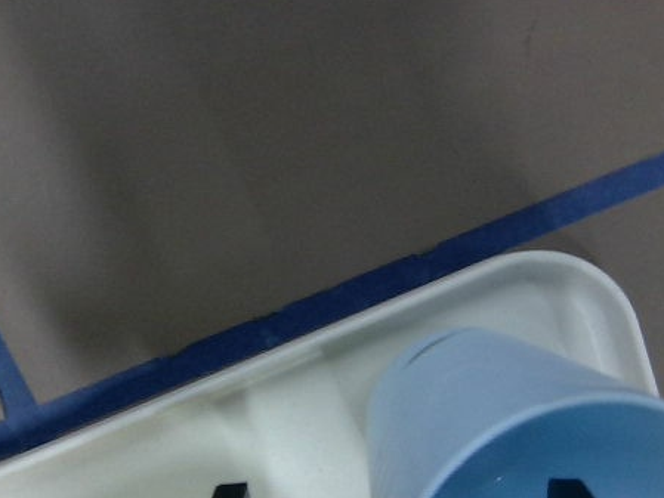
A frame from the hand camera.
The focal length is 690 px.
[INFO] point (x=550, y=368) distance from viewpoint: 154 millimeters.
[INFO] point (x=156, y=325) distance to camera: 195 millimeters.
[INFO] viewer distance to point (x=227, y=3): 183 millimeters.
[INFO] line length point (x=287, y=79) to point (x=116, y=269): 71 millimeters.
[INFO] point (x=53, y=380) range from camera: 193 millimeters.
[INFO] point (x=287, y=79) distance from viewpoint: 188 millimeters.
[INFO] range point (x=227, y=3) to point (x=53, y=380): 114 millimeters.
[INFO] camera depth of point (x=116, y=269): 191 millimeters.
